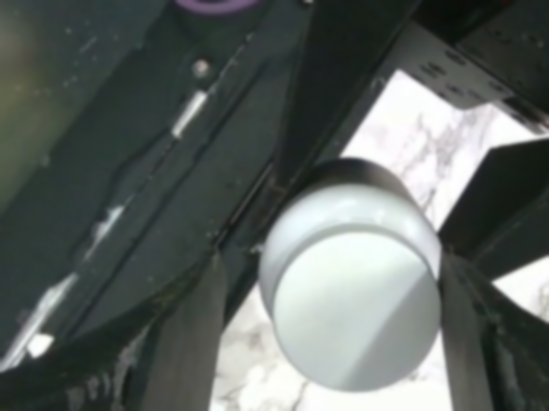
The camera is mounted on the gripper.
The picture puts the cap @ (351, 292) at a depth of 14.1 cm.
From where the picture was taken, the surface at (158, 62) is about 44.1 cm away.
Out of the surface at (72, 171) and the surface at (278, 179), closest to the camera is the surface at (278, 179).
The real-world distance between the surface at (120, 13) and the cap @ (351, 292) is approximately 36.6 cm.
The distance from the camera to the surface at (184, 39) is 44.3 cm.
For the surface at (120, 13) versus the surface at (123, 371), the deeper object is the surface at (120, 13).
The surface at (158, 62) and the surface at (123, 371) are 37.6 cm apart.
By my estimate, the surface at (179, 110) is 43.2 cm from the camera.
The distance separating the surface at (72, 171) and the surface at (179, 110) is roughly 7.9 cm.
